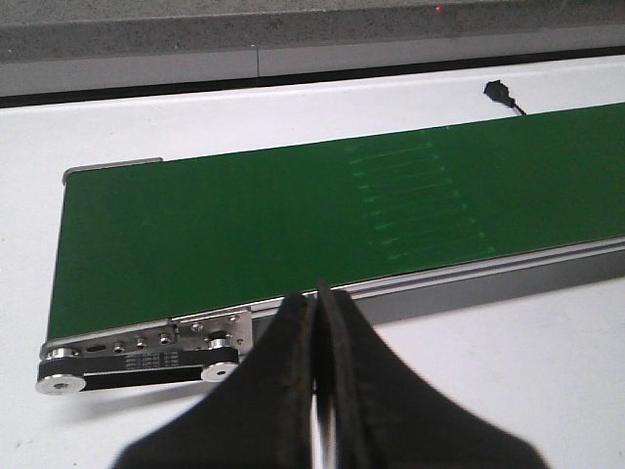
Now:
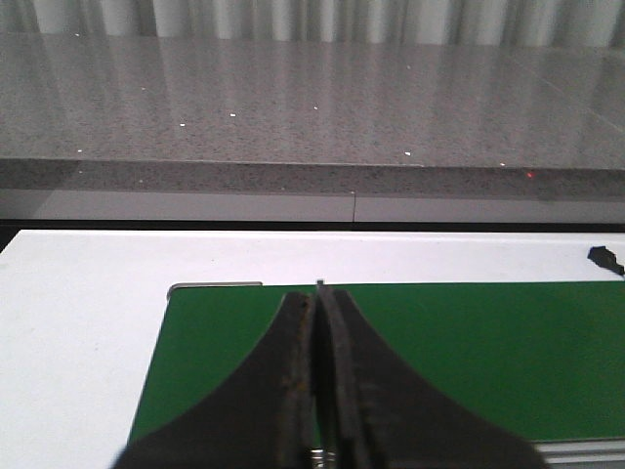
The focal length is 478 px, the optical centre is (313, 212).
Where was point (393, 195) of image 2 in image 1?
[296, 45]
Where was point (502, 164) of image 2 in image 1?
[404, 3]
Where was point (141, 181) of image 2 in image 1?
[10, 51]
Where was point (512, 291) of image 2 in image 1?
[406, 141]
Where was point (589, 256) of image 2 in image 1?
[485, 91]
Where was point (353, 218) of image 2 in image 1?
[256, 73]
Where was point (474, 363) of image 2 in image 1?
[368, 214]
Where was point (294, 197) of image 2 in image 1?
[190, 56]
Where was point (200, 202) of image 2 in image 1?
[85, 69]
